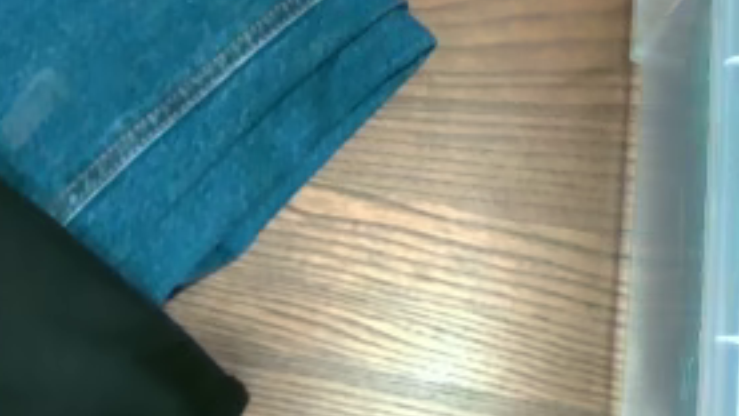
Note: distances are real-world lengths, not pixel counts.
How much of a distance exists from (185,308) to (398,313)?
0.087 meters

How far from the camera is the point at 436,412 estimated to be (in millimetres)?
348

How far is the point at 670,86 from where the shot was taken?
0.350 meters

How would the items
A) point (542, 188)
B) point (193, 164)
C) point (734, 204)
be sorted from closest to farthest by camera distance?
point (734, 204)
point (193, 164)
point (542, 188)

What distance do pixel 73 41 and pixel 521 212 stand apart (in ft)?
0.636

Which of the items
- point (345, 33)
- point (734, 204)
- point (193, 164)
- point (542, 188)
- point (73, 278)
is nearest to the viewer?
point (734, 204)

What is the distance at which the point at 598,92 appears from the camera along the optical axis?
38.9 centimetres

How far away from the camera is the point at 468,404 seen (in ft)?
1.147

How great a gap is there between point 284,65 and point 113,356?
0.126 metres

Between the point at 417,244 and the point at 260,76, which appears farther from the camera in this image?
the point at 417,244

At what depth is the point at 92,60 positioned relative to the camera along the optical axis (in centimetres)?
32.2

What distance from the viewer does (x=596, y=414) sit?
353 mm

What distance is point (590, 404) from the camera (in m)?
0.353

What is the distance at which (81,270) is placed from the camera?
11.69 inches

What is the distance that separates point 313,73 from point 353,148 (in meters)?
0.044

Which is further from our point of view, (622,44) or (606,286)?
(622,44)

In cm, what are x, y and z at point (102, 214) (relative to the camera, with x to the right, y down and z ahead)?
(-9.7, 0.2, 31.3)

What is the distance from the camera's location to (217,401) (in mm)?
305

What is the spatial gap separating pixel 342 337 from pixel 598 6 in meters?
0.192

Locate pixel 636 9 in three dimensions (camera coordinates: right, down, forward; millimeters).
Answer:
(121, -90, 395)

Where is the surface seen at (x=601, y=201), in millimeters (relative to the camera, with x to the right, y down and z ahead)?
(100, -3, 376)

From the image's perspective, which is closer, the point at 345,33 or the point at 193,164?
the point at 193,164

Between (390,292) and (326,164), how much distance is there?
6.1 cm
